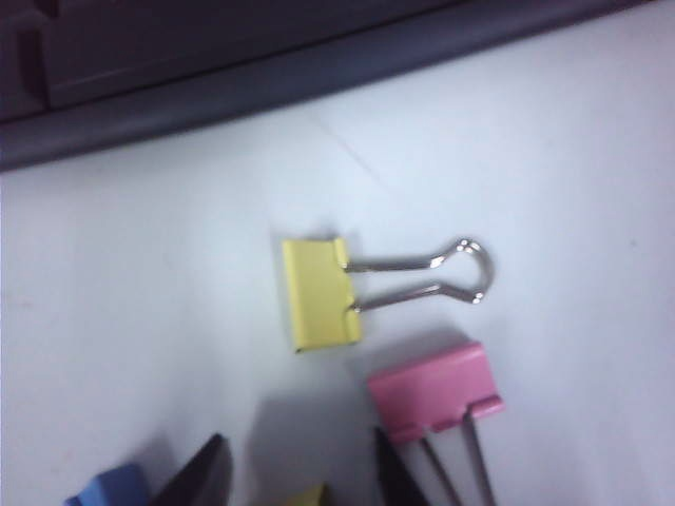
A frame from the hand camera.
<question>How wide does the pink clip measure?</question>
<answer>14 millimeters</answer>
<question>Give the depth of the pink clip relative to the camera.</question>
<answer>94 millimeters</answer>
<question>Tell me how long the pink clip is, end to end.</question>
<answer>24 millimeters</answer>
